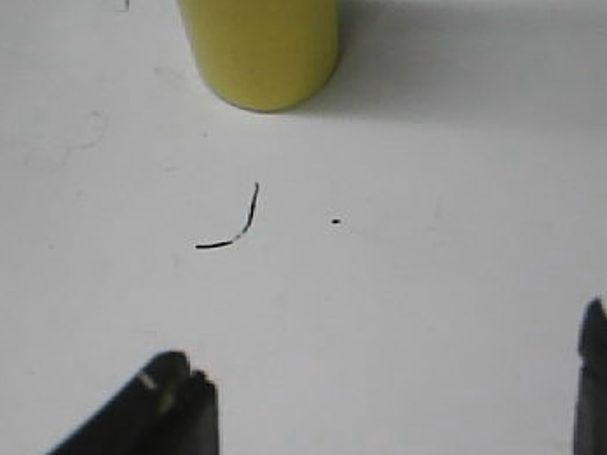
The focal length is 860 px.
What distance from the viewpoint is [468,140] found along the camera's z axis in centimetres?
35.8

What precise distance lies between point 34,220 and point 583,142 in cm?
22.8

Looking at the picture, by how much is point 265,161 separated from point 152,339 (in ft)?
0.28

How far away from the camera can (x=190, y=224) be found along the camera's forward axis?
0.35m

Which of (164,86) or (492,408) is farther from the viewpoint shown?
(164,86)

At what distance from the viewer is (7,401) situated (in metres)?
0.33

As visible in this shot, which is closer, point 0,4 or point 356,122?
point 356,122

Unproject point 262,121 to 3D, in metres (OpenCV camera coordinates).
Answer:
(-0.017, -0.045, 0.367)

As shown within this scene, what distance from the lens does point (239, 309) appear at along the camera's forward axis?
336mm

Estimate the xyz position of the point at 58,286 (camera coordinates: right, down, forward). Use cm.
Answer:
(-9.4, 2.2, 34.3)

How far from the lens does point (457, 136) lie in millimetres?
359

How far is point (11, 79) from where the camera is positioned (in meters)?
0.38

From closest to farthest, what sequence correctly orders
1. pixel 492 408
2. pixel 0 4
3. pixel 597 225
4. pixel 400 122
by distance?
pixel 492 408
pixel 597 225
pixel 400 122
pixel 0 4

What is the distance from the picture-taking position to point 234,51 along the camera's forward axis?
326mm

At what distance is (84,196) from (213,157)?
0.176ft

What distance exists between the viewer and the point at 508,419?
1.028ft

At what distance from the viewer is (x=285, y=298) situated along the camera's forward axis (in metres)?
0.34

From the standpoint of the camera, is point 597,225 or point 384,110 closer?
point 597,225

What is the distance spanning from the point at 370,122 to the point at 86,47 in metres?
0.13

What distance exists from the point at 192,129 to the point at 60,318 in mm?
92

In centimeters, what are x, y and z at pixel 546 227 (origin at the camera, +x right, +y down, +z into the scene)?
(9.8, 0.0, 34.1)

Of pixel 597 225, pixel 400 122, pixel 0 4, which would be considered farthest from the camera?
pixel 0 4

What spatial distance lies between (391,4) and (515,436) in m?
0.20
